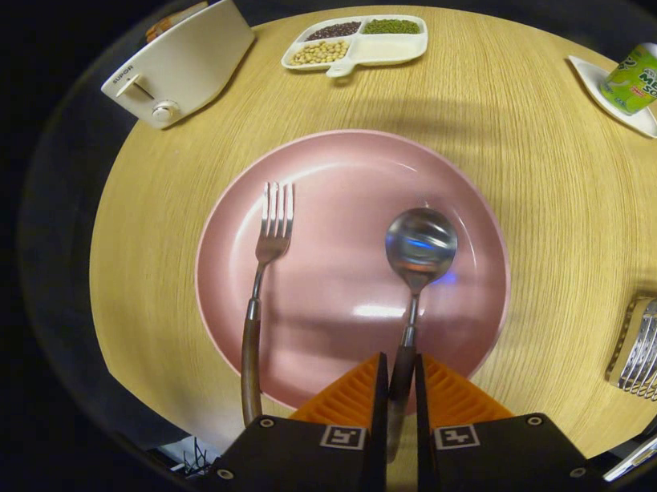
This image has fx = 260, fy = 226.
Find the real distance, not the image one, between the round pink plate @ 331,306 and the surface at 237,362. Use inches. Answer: 3 inches
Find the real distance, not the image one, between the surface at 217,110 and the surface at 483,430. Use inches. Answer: 14 inches
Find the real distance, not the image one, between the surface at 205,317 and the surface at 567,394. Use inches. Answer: 12 inches
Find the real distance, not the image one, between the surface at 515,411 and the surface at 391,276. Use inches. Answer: 6 inches
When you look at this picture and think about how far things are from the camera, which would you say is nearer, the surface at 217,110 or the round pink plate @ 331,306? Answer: the round pink plate @ 331,306
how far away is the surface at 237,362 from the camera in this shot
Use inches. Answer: 6 inches
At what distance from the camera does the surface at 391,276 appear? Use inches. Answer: 6 inches
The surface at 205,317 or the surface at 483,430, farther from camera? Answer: the surface at 205,317
